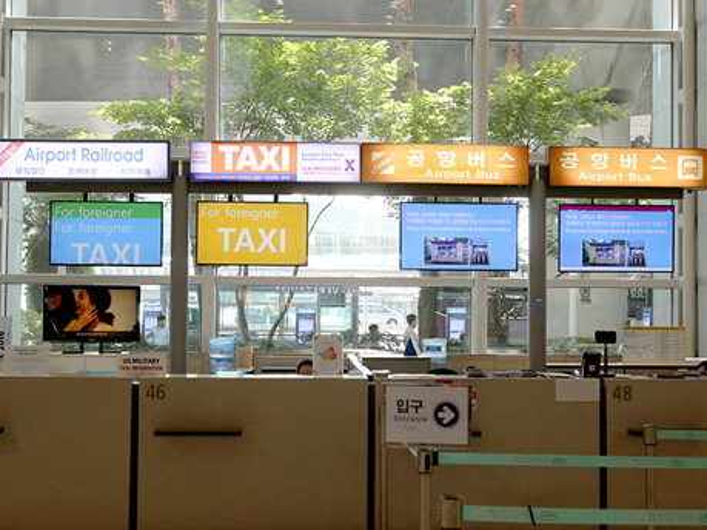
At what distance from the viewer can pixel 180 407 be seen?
556cm

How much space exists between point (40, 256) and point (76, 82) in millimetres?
2656

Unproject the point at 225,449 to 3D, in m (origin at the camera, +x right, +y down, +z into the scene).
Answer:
(-0.90, 1.29, 5.54)

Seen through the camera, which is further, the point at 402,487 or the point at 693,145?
the point at 693,145

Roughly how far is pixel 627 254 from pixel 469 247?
70.2 inches

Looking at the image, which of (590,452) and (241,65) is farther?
(241,65)

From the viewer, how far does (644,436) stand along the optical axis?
4.86m

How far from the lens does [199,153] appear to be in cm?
752

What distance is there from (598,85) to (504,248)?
5.03 m

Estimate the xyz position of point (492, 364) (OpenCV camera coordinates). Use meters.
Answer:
(2.00, 1.43, 11.29)

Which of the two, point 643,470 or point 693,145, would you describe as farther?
point 693,145

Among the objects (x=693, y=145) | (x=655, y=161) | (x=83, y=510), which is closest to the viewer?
(x=83, y=510)

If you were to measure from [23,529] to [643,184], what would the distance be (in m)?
6.11

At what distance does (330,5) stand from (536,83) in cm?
337

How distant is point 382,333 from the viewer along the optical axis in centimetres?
1177

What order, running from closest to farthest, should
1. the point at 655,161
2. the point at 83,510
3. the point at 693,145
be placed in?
the point at 83,510
the point at 655,161
the point at 693,145

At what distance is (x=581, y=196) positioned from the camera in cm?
786

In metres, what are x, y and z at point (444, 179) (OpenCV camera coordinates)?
(0.89, -0.84, 7.70)

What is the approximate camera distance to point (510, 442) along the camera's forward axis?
220 inches

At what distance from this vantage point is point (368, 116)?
1194 cm

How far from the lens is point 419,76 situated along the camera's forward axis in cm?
1199

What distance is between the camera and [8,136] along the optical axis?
38.4 ft

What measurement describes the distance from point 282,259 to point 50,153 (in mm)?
2445
